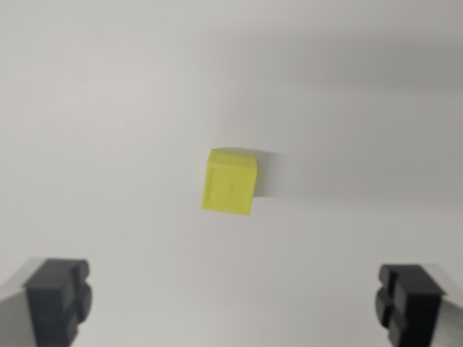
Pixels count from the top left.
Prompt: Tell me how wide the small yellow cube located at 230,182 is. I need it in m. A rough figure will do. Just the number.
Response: 0.05

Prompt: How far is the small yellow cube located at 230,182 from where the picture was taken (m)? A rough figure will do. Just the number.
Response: 0.38

